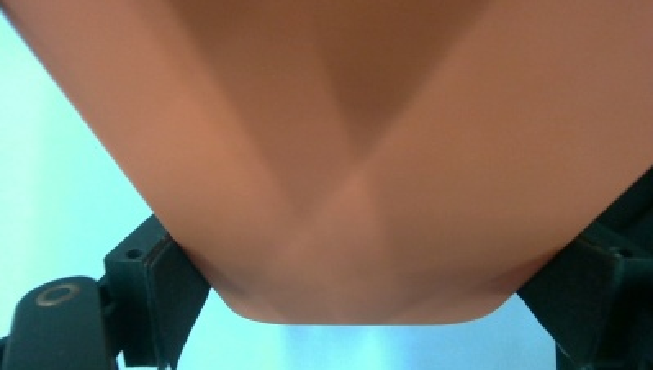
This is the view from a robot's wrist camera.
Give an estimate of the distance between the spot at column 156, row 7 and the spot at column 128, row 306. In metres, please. approx. 0.056 metres
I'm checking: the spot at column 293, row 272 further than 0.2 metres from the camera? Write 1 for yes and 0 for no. 0
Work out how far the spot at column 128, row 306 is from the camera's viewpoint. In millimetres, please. approx. 66 millimetres
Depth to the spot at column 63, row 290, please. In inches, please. approx. 2.5 inches
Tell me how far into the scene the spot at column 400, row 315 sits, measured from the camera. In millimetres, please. approx. 95 millimetres
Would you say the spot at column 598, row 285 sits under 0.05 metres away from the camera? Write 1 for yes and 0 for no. 0
